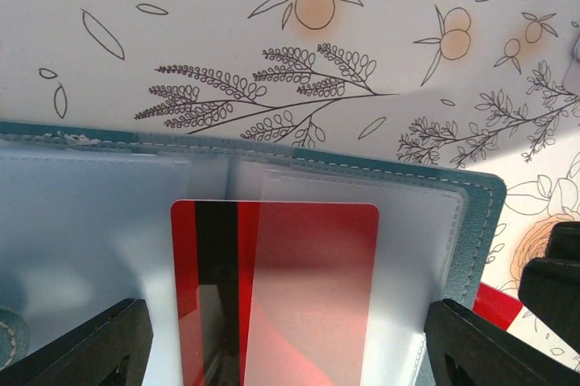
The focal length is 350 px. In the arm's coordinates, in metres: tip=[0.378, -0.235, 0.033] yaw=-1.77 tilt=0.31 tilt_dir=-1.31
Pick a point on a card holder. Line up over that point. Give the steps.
Card holder: at (60, 195)
Spot straight below the gripper: (286, 308)
Offset right in the image: about -0.053 m
Offset up in the image: about 0.036 m
Image right, in the arm's axes = (cos(yaw), sin(yaw)) = (cos(-1.77), sin(-1.77)) = (-0.198, -0.980)
Image up, in the arm's axes = (-sin(yaw), cos(yaw)) = (0.980, -0.198)
Move = offset right * image right + offset up * image up = -0.053 * (-0.198, -0.980) + 0.036 * (0.980, -0.198) = (0.046, 0.045) m
New position = tip + move = (0.378, -0.235) + (0.046, 0.045) = (0.424, -0.190) m
Length of the move = sqrt(0.046^2 + 0.045^2) = 0.064 m
Lined up already (within 0.02 m)? 0.064 >= 0.02, so no
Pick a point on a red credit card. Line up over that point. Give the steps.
Red credit card: at (275, 257)
Spot straight below the gripper: (286, 308)
Offset right in the image: about -0.002 m
Offset up in the image: about 0.016 m
Image right, in the arm's axes = (cos(yaw), sin(yaw)) = (cos(-1.77), sin(-1.77)) = (-0.198, -0.980)
Image up, in the arm's axes = (-sin(yaw), cos(yaw)) = (0.980, -0.198)
Move = offset right * image right + offset up * image up = -0.002 * (-0.198, -0.980) + 0.016 * (0.980, -0.198) = (0.016, -0.001) m
New position = tip + move = (0.378, -0.235) + (0.016, -0.001) = (0.394, -0.236) m
Length of the move = sqrt(0.016^2 + (-0.001)^2) = 0.016 m
Lined up already (within 0.02 m)? 0.016 < 0.02, so yes
